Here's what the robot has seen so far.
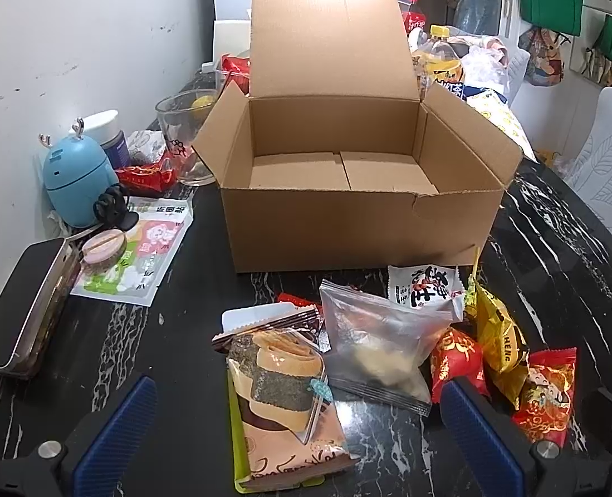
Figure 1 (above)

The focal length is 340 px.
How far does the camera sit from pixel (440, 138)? approx. 15.0 inches
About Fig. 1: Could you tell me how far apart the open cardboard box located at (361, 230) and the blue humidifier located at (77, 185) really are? approx. 11.7 inches
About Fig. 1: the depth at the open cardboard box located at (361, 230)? approx. 10.5 inches
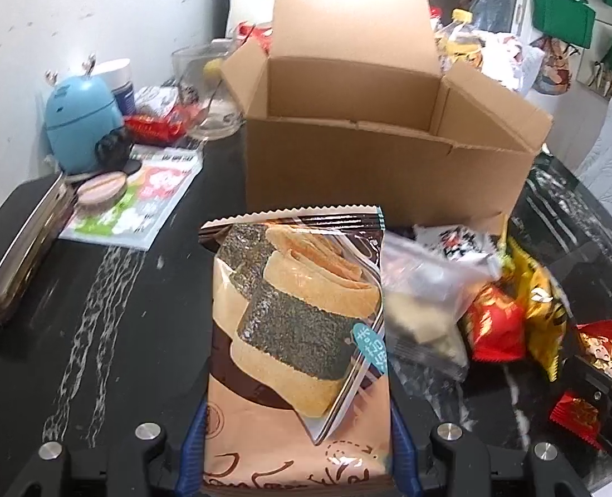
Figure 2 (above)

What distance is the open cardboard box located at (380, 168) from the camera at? approx. 9.3 inches
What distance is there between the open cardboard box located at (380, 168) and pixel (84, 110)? approx. 11.2 inches
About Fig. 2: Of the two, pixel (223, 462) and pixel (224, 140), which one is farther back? pixel (224, 140)
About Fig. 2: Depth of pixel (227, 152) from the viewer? approx. 14.2 inches
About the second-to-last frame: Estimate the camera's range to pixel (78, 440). approx. 2.4 inches
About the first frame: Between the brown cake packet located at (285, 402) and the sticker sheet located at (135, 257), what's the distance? approx. 8.7 inches
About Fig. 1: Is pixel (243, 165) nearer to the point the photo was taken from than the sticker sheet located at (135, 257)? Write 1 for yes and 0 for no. 0
